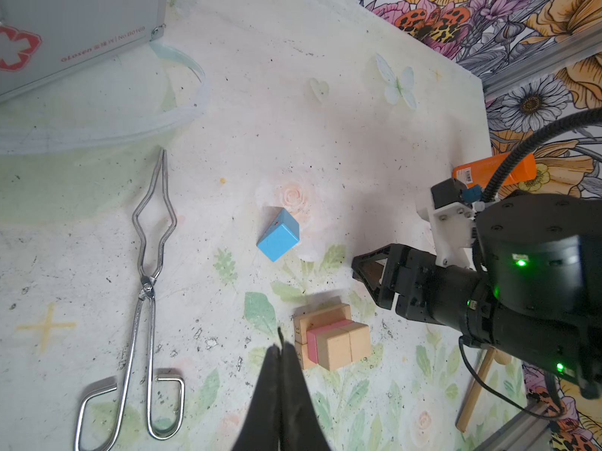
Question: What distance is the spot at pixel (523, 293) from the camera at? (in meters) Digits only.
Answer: 0.178

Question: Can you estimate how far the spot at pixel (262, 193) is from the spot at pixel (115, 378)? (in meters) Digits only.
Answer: 0.204

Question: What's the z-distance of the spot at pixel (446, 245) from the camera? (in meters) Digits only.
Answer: 0.284

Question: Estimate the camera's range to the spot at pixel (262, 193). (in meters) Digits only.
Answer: 0.287

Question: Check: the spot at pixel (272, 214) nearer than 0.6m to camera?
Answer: Yep.

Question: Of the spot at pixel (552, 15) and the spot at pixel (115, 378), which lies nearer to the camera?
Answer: spot at pixel (115, 378)

